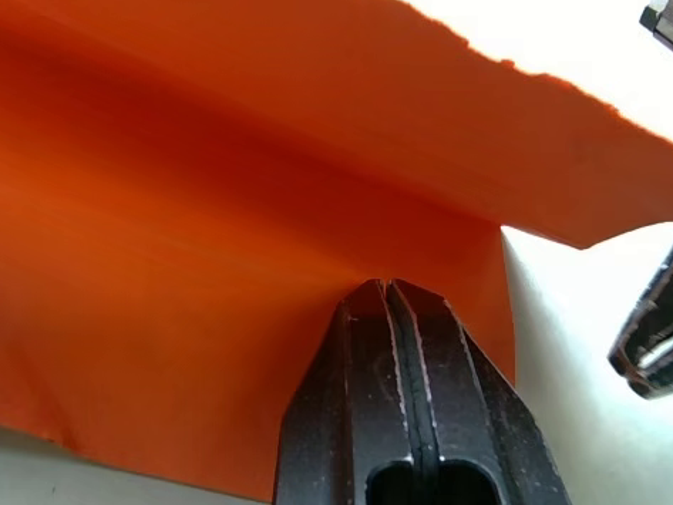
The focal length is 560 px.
depth reading for pixel (x=81, y=313) (m) ... 0.082
depth reading for pixel (x=653, y=376) (m) ... 0.081
depth reading for pixel (x=396, y=418) (m) ... 0.061
depth reading for pixel (x=393, y=389) (m) ... 0.064
depth reading for pixel (x=380, y=393) (m) ... 0.064
depth reading for pixel (x=152, y=232) (m) ... 0.091
pixel (x=461, y=360) depth value (m) ... 0.069
pixel (x=81, y=313) distance from pixel (x=380, y=393) (m) ... 0.047
